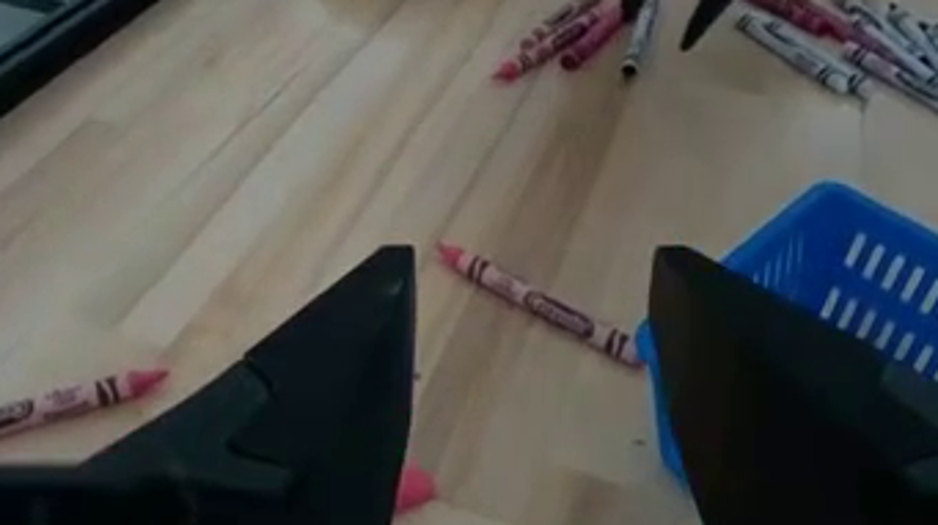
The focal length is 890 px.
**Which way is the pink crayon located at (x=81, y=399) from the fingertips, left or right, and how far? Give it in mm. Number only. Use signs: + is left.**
+138

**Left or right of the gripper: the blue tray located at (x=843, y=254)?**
right

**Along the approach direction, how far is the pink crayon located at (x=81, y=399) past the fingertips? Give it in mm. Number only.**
148

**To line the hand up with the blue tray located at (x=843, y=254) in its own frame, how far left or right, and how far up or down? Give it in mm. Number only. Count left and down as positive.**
[-121, +90]

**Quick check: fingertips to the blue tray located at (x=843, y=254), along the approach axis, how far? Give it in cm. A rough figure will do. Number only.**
18

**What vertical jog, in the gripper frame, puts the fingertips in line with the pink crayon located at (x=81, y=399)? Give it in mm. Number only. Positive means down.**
+126

